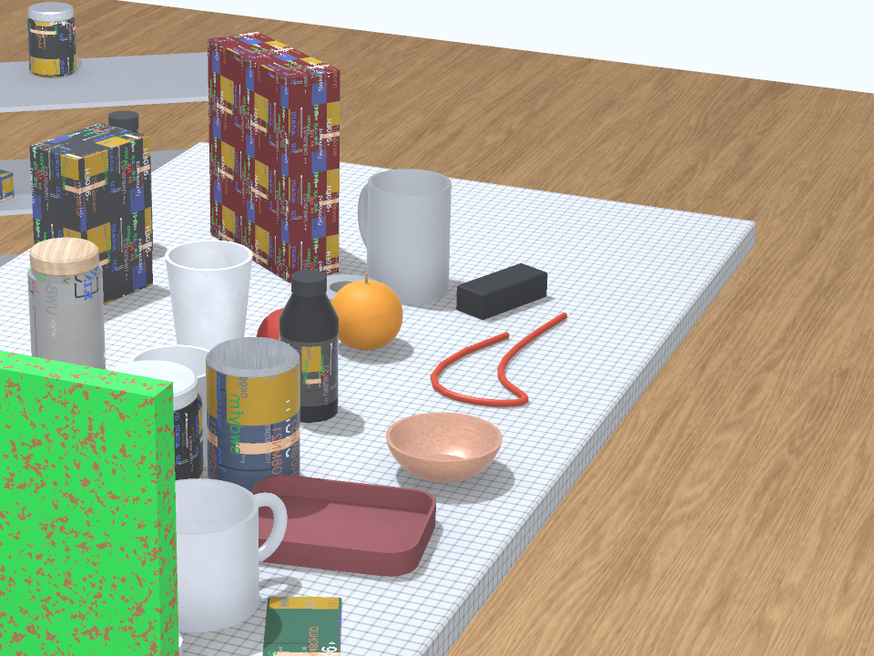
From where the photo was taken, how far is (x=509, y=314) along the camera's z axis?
2217mm

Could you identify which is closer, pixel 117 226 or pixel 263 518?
pixel 263 518

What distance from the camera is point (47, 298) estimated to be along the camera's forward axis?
1.931 metres

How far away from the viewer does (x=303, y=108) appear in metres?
2.222

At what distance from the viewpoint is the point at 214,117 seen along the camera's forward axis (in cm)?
234.3

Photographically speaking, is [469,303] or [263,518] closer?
[263,518]

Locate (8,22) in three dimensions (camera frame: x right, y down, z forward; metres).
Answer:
(-1.244, -0.887, 6.770)

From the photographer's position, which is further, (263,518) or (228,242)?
(228,242)

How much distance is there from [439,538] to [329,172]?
1.898 ft

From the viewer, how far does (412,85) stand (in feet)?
20.563

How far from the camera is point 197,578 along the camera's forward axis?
163.2cm

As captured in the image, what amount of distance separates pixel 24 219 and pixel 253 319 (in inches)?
123.21

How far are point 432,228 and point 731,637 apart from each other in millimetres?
1528

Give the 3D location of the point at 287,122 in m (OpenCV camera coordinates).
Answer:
(-0.143, -0.196, 2.220)

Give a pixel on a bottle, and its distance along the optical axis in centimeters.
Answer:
(313, 343), 195.3 centimeters

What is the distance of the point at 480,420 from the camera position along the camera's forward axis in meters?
1.916

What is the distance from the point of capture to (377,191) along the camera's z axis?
2206 millimetres

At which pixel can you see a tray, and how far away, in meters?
[348, 525], 1.799 meters

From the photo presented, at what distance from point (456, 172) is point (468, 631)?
2.201 meters
